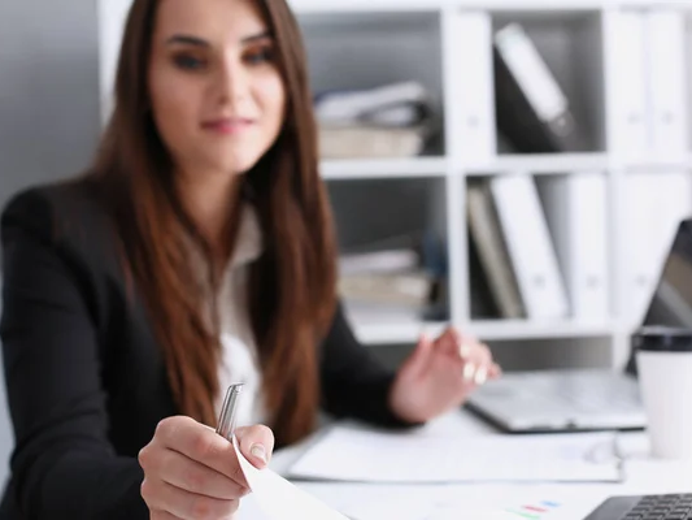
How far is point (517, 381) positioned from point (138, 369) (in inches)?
25.8

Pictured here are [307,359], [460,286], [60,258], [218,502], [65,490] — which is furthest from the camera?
[460,286]

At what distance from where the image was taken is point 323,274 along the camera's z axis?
1.48 m

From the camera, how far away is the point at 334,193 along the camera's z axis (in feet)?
6.83

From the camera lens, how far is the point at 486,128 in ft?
5.83

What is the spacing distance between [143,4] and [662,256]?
42.9 inches

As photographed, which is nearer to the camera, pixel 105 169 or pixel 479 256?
pixel 105 169

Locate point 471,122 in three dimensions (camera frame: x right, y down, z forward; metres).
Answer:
(0.24, -0.27, 1.77)

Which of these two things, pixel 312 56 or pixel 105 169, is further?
pixel 312 56

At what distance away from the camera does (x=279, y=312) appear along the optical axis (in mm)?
1401

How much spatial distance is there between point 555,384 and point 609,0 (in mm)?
781

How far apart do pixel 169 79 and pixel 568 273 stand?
873 millimetres

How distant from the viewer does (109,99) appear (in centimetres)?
162

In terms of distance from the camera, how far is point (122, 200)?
1315 mm

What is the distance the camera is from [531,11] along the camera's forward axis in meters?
1.82

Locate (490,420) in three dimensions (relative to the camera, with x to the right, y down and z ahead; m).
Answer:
(0.20, 0.23, 1.29)

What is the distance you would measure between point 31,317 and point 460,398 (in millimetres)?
574

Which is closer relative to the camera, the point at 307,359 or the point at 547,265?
the point at 307,359

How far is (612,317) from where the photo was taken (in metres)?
1.79

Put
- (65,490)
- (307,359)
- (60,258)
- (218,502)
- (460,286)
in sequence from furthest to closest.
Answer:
(460,286) > (307,359) > (60,258) > (65,490) > (218,502)

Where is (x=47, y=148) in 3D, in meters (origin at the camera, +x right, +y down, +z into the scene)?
(-0.61, -0.23, 1.88)

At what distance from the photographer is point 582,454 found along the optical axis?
1016mm

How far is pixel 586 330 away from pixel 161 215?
876 mm
